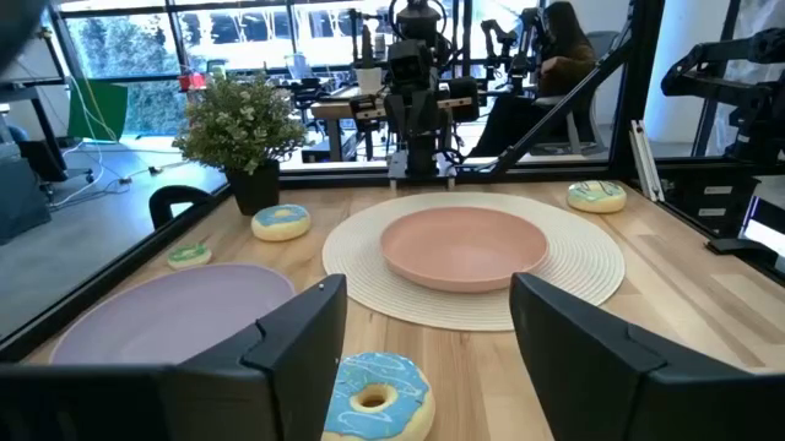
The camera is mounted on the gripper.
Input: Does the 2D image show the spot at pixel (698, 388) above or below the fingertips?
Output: Below
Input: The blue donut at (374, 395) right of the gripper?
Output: No
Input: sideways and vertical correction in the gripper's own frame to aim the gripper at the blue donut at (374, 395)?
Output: Left 2.4 centimeters, down 14.1 centimeters
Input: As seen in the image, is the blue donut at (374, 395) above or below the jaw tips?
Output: Below
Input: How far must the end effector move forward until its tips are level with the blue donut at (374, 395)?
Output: 11.3 centimeters
